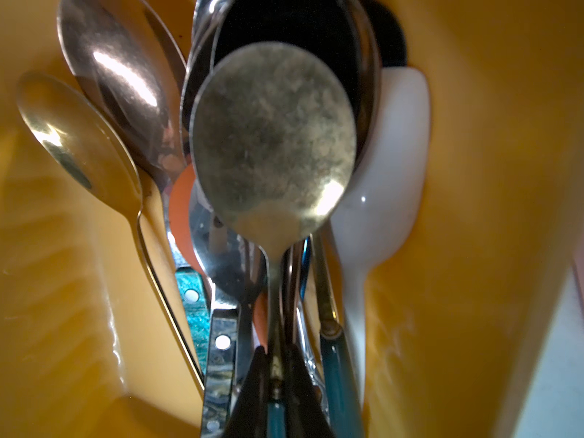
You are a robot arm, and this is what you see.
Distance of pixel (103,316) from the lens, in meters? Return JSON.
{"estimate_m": 0.121}
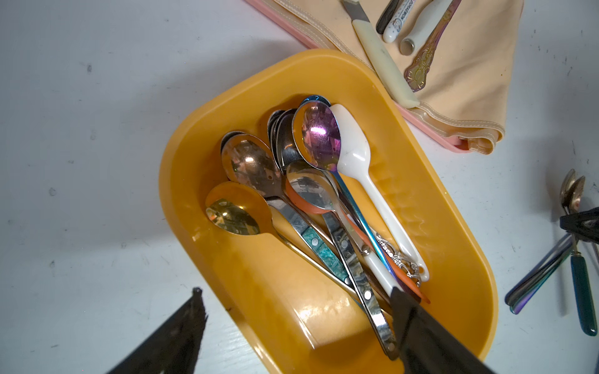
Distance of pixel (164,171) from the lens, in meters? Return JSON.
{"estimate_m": 0.115}
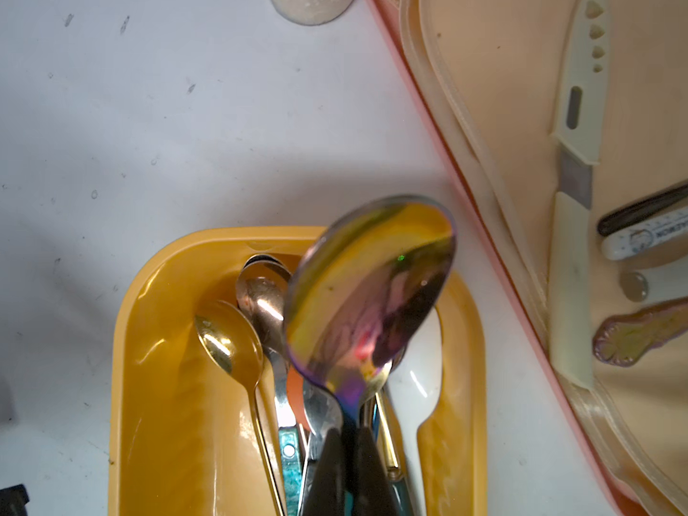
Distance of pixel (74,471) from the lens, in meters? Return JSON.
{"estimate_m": 0.203}
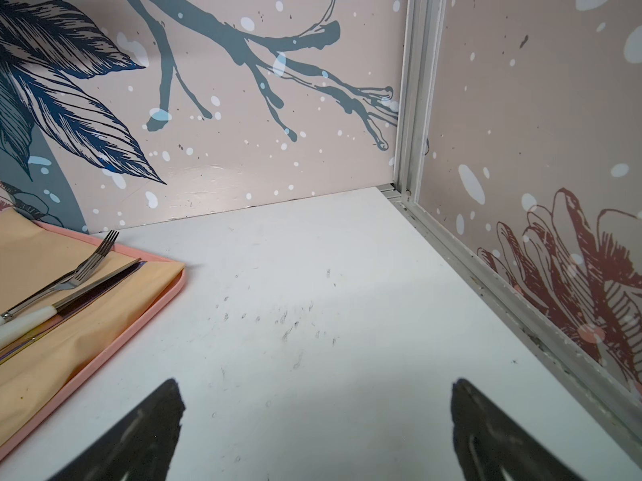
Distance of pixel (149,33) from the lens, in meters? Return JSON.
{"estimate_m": 0.353}
